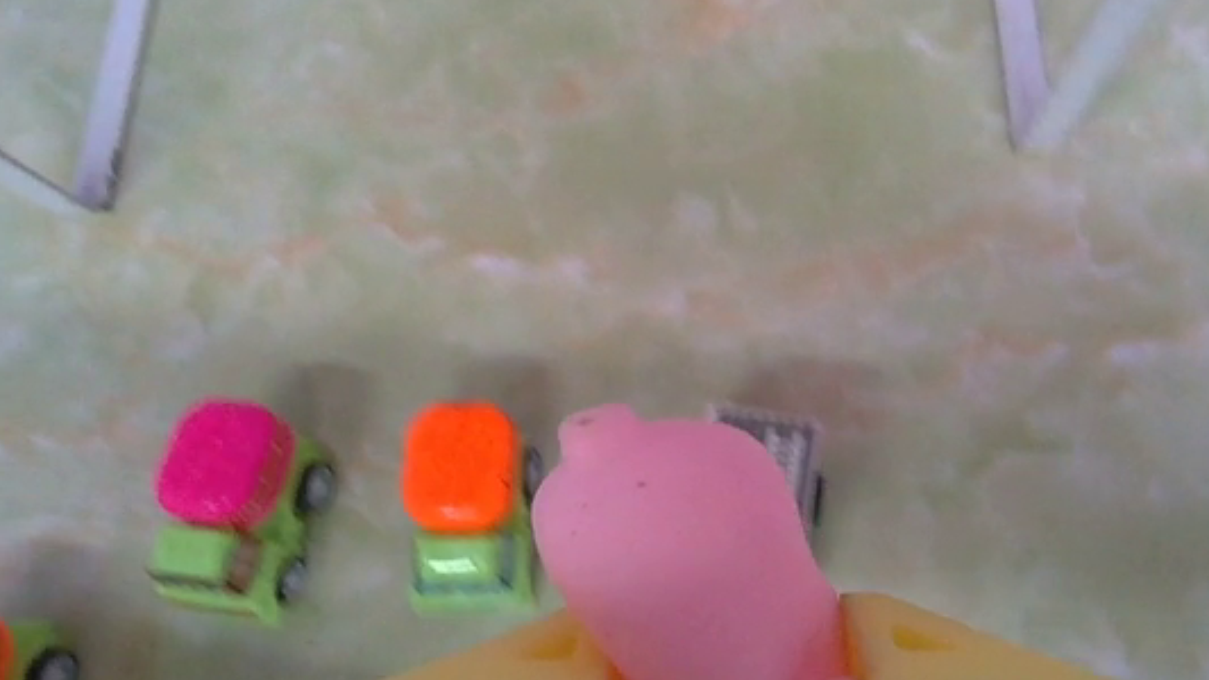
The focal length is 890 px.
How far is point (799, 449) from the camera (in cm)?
19.6
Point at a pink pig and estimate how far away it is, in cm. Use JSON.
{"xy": [681, 588], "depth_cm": 7.3}
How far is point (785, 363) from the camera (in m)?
0.240
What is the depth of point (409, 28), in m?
0.279
